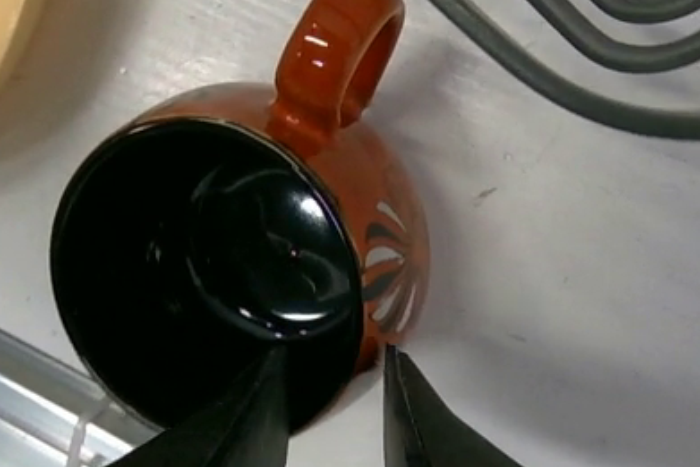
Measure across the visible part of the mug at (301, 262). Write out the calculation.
True size ~ 6.7 cm
Opposite edges: (179, 95), (373, 361)
Apparent size = sqrt((373 - 179)**2 + (361 - 95)**2) = 329 px
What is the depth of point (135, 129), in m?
0.139
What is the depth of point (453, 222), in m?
0.184
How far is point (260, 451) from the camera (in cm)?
11.2
